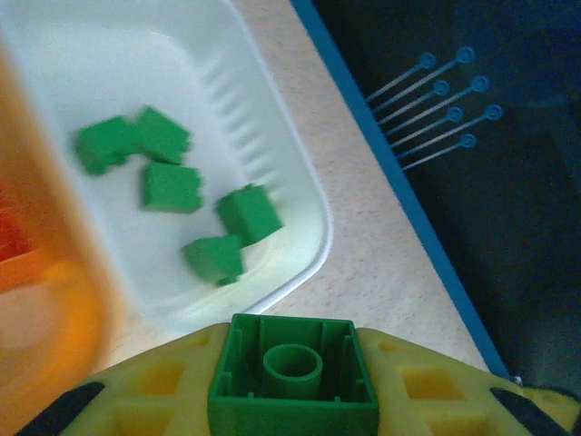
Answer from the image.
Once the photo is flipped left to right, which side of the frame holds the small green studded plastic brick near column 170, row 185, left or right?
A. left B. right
B
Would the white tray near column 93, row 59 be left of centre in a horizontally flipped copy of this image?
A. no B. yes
A
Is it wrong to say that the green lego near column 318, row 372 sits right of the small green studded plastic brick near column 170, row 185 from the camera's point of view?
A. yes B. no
B
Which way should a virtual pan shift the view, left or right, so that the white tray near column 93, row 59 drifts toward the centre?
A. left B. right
A
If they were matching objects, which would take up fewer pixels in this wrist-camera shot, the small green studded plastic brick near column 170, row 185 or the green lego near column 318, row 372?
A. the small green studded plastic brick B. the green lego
A
